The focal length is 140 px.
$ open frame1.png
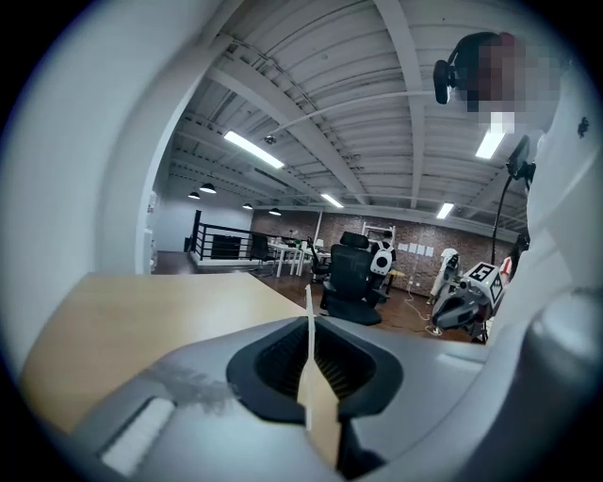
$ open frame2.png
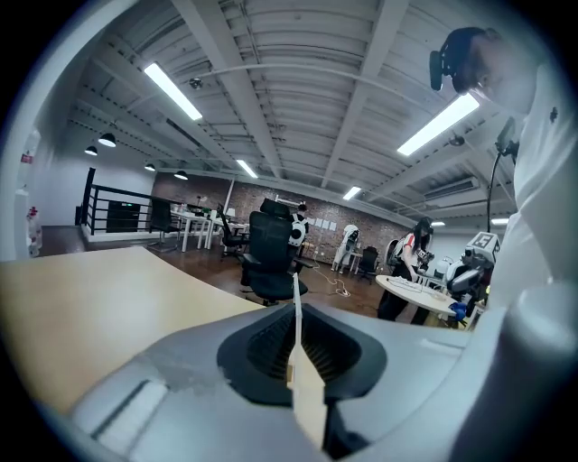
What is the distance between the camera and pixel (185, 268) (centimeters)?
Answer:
About 172.2 centimeters
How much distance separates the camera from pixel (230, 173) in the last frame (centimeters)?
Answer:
About 445.8 centimeters
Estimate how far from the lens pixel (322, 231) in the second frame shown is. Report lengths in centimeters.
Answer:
About 475.2 centimeters
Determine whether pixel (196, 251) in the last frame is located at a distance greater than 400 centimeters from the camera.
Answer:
No
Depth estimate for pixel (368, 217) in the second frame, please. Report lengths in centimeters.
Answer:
About 452.2 centimeters
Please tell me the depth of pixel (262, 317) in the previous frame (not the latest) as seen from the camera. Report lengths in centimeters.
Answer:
About 49.4 centimeters
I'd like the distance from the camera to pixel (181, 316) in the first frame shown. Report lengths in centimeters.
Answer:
About 34.7 centimeters
